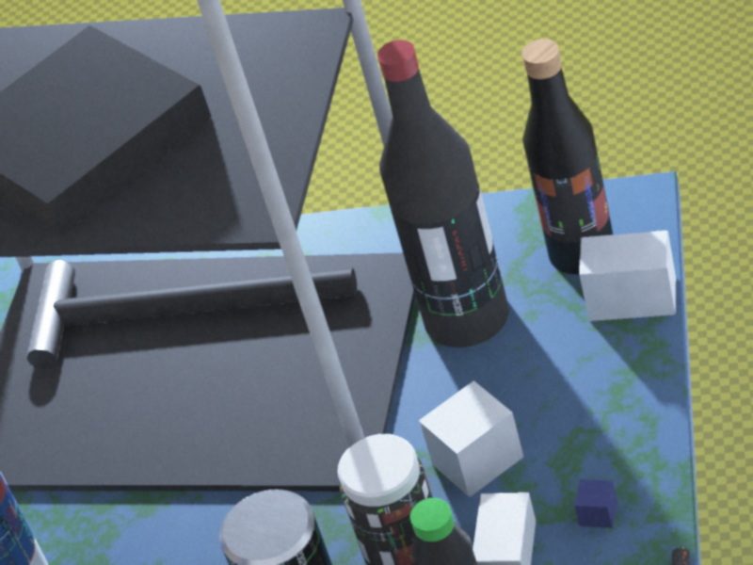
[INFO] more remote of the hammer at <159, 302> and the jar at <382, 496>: hammer
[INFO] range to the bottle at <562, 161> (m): 1.9
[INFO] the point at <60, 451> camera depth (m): 1.9
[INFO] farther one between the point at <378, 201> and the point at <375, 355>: point at <378, 201>
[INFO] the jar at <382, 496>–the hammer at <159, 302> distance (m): 0.4
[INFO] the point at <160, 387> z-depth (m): 2.0
